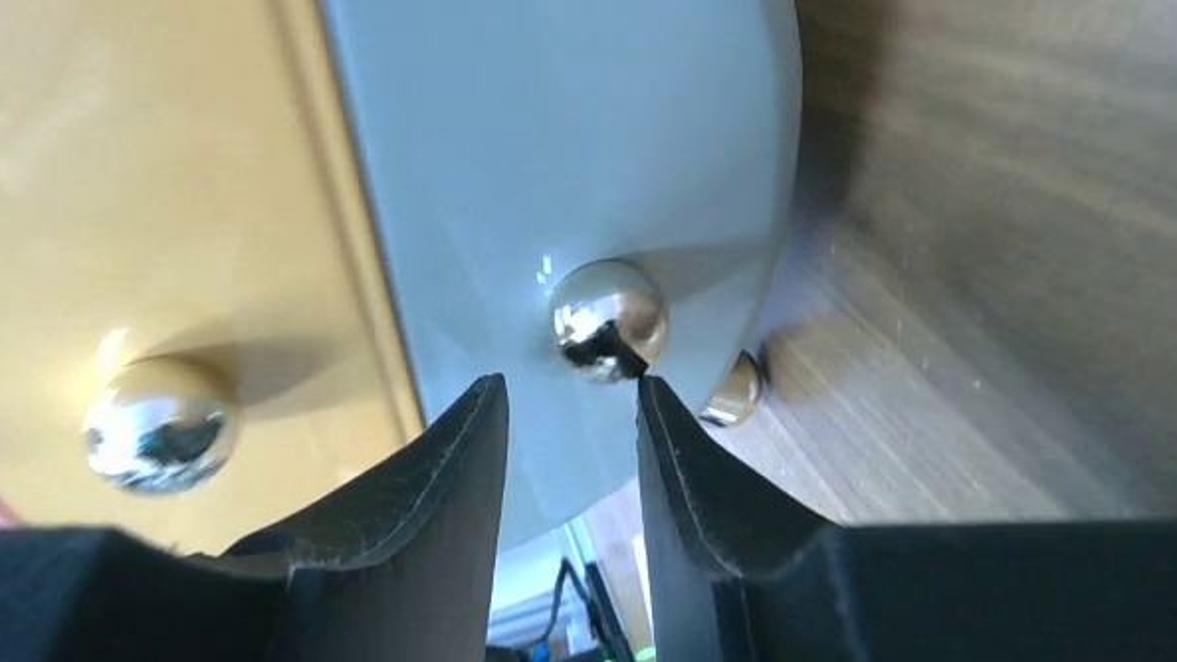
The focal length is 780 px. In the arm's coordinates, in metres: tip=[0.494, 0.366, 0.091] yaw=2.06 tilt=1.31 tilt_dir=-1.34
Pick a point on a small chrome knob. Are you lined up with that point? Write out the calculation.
Small chrome knob: at (163, 425)
Going straight down, the gripper lands at: (890, 327)
Offset right in the image ≈ 0.003 m
Offset up in the image ≈ 0.013 m (measured parallel to the ground, though from here the point appears below the landing spot)
Image right, in the arm's axes = (cos(yaw), sin(yaw)) = (cos(2.06), sin(2.06)) = (-0.470, 0.883)
Image up, in the arm's axes = (-sin(yaw), cos(yaw)) = (-0.883, -0.470)
Move = offset right × image right + offset up × image up = 0.003 × (-0.470, 0.883) + 0.013 × (-0.883, -0.470) = (-0.013, -0.003) m
Target = tip + move = (0.494, 0.366) + (-0.013, -0.003) = (0.481, 0.363) m
Distance to move = √((-0.013)² + (-0.003)²) = 0.013 m
Lined up (within 0.02 m)? 0.013 < 0.02, so yes
